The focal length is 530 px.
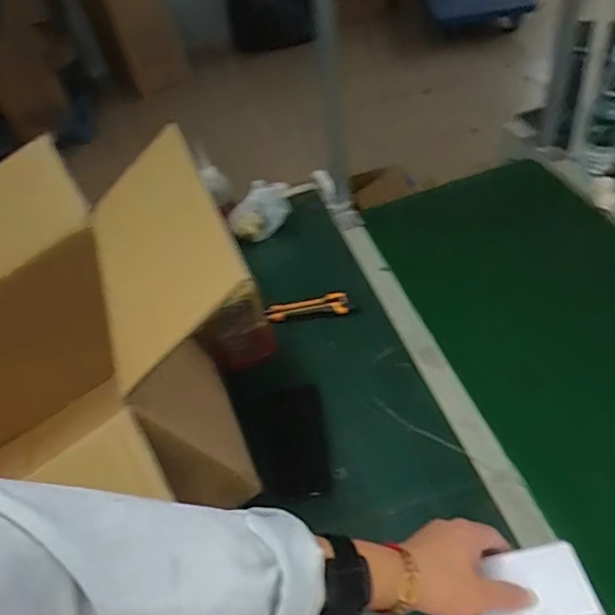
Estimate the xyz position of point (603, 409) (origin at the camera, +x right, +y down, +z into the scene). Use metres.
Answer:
(0.598, 0.206, 1.081)

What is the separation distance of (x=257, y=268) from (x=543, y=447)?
705 mm

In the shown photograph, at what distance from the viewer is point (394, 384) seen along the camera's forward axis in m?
0.790

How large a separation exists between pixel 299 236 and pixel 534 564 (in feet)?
2.249

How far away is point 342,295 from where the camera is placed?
892 mm

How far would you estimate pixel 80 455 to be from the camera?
461 mm

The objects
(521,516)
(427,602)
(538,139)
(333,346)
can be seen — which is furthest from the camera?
(538,139)

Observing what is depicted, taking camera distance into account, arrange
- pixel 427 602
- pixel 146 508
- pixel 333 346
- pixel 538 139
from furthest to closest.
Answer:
pixel 538 139, pixel 333 346, pixel 427 602, pixel 146 508

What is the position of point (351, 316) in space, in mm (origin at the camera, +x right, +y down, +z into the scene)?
(73, 15, 876)

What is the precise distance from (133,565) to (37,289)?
0.445m

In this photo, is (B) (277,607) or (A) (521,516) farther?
(A) (521,516)

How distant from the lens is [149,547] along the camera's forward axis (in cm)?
32.2

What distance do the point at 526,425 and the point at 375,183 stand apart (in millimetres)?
926

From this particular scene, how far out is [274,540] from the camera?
0.374 meters

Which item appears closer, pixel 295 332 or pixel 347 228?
pixel 295 332

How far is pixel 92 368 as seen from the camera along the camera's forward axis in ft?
2.549

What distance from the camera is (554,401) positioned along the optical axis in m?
1.109

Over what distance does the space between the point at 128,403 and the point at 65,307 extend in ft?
0.833

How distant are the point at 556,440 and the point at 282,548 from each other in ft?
3.033

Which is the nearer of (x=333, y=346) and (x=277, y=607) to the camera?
(x=277, y=607)

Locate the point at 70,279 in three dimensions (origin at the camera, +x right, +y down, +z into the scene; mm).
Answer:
(-284, -34, 641)

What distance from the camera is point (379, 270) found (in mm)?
962

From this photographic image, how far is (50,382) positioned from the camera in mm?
780
